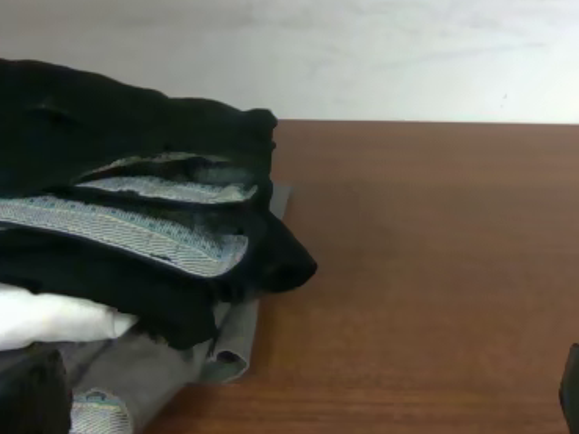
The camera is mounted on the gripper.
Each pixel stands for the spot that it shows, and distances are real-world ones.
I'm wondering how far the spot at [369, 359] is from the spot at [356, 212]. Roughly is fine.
7 inches.
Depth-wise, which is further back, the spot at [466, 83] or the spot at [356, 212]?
The spot at [466, 83].
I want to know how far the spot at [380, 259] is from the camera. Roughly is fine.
16 inches.
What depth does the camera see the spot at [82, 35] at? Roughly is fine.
25 inches.
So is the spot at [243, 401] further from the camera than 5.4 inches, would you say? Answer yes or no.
Yes.
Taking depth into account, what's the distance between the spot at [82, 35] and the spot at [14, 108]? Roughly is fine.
15 inches.
